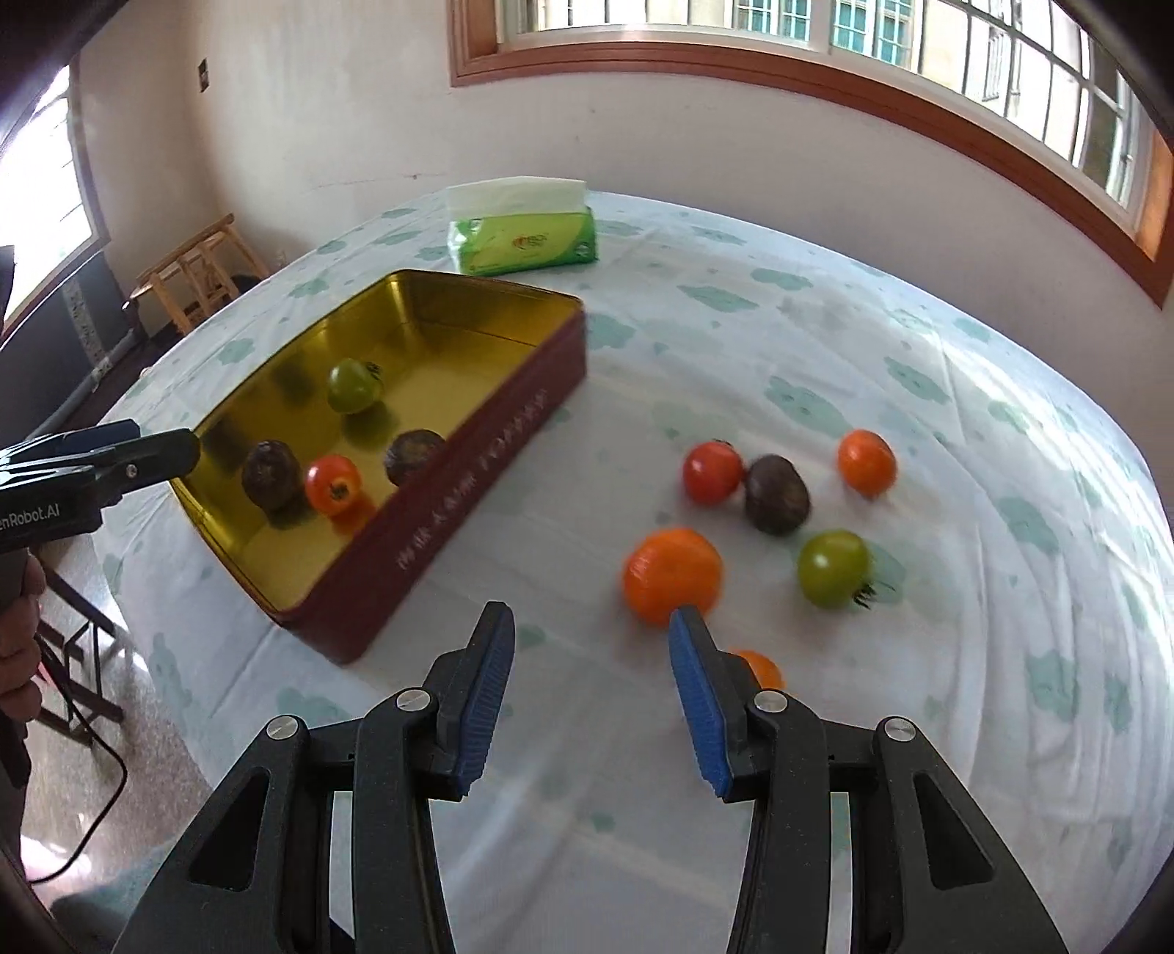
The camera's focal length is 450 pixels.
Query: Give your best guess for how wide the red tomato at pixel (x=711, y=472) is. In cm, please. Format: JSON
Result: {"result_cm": 3.2}
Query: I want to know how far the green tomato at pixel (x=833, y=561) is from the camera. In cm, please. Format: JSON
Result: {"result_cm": 16.8}
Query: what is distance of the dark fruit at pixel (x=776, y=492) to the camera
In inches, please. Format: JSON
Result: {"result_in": 7.8}
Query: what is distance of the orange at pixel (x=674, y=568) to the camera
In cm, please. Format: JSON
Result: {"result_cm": 16.7}
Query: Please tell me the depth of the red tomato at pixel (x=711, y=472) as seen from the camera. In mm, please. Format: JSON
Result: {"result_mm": 207}
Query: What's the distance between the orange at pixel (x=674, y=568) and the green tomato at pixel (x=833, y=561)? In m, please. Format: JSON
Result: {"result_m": 0.070}
